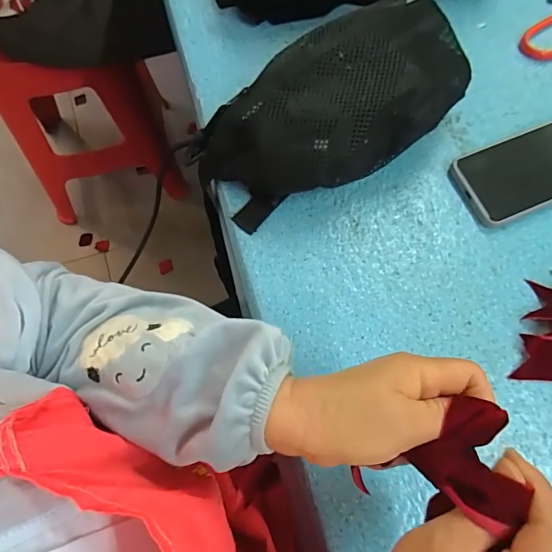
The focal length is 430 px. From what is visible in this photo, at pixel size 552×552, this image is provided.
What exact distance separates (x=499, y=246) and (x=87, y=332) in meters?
0.354

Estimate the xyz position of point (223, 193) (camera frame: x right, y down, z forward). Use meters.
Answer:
(-0.051, -0.080, 0.422)

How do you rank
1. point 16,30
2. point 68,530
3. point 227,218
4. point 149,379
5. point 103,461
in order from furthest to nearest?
1. point 16,30
2. point 227,218
3. point 149,379
4. point 103,461
5. point 68,530

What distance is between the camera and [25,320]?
0.897 ft

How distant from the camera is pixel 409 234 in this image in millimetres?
403

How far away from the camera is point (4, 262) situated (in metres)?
0.276

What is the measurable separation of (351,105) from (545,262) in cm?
22.7

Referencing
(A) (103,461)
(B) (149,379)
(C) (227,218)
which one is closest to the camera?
(A) (103,461)

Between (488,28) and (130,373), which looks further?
(488,28)

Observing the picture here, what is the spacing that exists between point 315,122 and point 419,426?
243 millimetres

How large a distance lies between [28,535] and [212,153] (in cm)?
30.7

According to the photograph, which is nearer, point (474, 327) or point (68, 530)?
point (68, 530)

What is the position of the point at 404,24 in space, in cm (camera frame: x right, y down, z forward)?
(12.0, -23.4, 41.2)

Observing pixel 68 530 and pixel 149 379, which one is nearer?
pixel 68 530

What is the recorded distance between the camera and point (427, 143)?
1.430 ft

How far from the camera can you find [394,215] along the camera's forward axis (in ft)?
1.344

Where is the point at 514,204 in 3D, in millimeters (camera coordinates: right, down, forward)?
(224, -67, 404)

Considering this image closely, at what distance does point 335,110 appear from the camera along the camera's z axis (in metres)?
0.349

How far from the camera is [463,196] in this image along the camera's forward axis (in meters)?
0.416

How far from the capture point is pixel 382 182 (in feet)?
1.377

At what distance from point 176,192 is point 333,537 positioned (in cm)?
106.7

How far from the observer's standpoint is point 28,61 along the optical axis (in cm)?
75.3

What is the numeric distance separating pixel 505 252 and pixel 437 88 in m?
0.156
